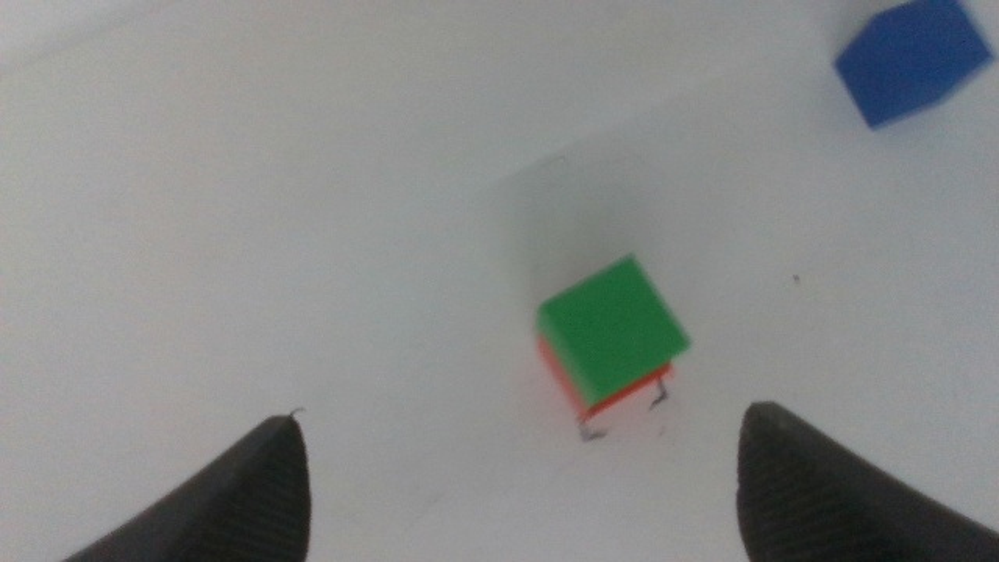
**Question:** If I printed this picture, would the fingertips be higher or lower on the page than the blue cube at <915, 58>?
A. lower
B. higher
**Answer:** A

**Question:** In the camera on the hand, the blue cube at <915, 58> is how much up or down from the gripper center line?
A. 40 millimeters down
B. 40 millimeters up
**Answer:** B

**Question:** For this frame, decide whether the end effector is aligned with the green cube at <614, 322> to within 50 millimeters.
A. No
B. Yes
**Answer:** A

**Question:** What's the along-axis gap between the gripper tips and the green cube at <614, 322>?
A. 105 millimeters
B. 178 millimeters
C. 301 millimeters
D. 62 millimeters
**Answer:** B

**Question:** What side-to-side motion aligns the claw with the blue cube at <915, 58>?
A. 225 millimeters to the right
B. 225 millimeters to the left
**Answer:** A

